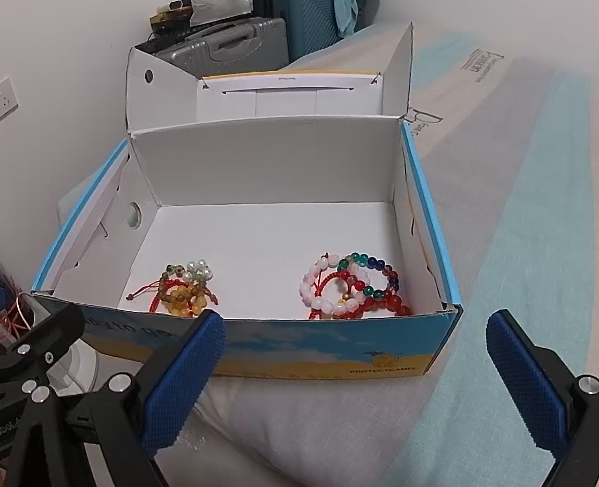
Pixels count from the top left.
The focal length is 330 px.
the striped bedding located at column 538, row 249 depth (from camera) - 0.33 m
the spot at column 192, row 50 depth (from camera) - 0.73 m
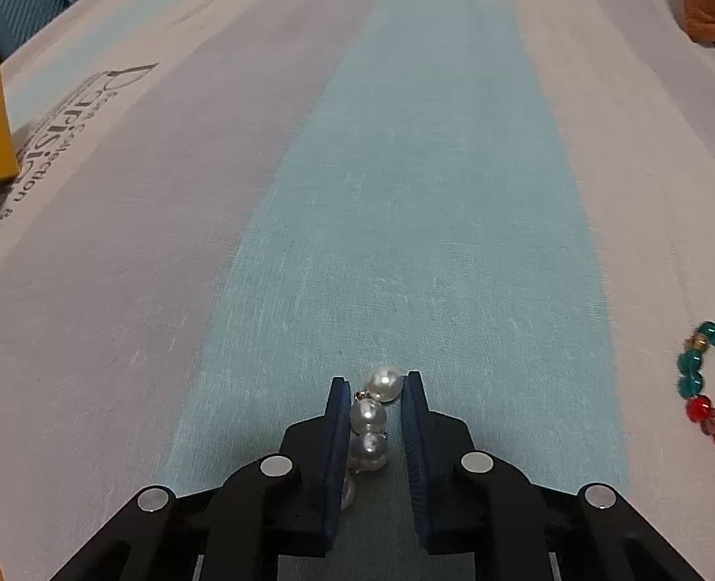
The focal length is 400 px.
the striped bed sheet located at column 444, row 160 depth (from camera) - 0.19 m
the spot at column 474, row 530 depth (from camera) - 0.06 m
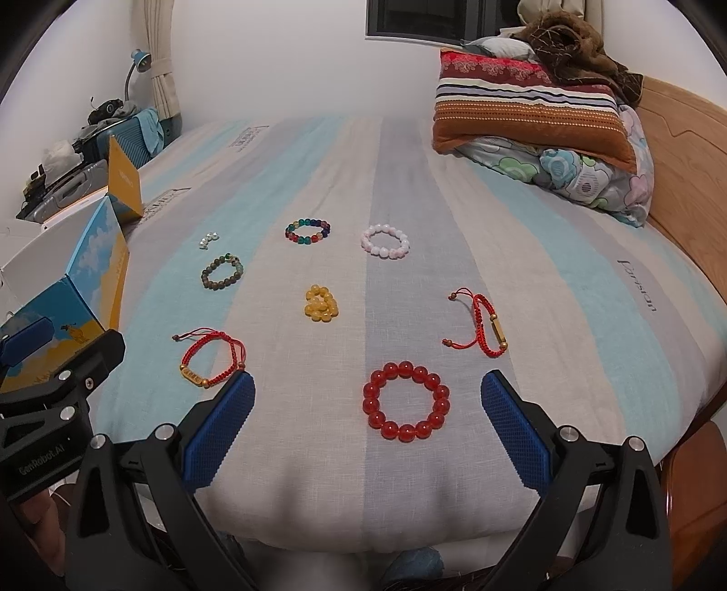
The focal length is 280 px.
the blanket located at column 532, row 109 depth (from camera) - 0.57 m
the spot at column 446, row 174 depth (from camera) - 0.67 m
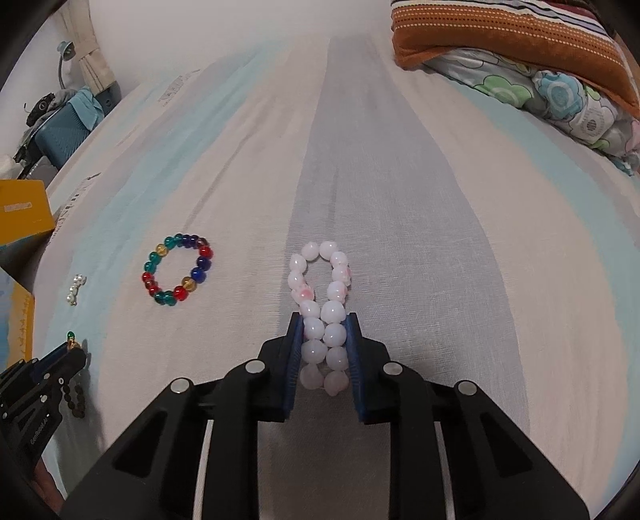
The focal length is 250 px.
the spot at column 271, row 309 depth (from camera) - 0.14 m
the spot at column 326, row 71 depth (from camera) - 0.44 m
